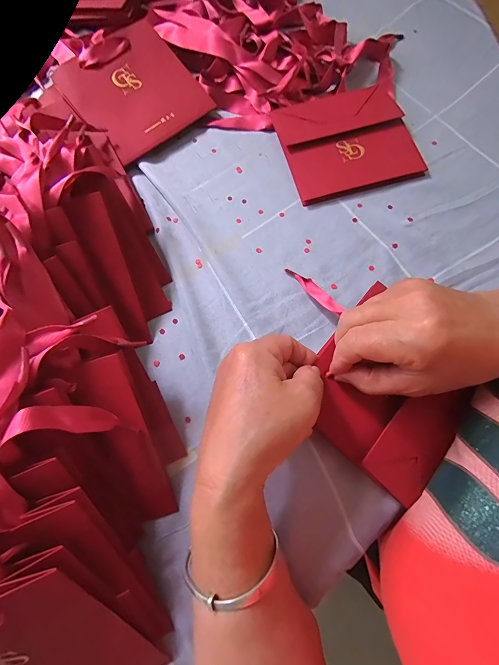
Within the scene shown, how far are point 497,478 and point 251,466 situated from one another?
15.6 centimetres

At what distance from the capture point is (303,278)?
0.31 metres

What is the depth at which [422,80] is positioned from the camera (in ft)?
1.53

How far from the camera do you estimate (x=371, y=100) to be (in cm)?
37.7

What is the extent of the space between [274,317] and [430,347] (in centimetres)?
14.9

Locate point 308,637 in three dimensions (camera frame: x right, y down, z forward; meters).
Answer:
(0.036, 0.187, 0.193)

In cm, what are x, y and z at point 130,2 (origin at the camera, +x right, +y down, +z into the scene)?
(-17.3, -47.9, 46.0)

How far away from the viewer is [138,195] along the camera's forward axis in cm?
36.5

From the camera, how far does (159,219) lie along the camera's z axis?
0.35 metres

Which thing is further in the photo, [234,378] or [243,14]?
[243,14]

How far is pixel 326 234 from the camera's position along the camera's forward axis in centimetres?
33.5

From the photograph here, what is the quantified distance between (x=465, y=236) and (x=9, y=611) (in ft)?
1.46

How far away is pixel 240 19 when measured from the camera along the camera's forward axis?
1.349 feet

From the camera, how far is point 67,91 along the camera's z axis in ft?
1.22

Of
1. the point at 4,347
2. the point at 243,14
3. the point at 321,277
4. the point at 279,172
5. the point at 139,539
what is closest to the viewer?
the point at 4,347

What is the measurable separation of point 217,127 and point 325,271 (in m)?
0.24

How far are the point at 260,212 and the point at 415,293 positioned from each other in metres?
0.21

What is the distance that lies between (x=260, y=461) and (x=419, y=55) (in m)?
0.59

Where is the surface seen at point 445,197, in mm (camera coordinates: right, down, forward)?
(210, -144, 339)

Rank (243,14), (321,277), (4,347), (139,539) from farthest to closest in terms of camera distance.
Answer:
(243,14), (321,277), (139,539), (4,347)

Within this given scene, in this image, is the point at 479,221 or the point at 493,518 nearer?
the point at 493,518

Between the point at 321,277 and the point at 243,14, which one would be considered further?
the point at 243,14

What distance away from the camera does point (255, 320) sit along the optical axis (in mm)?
296
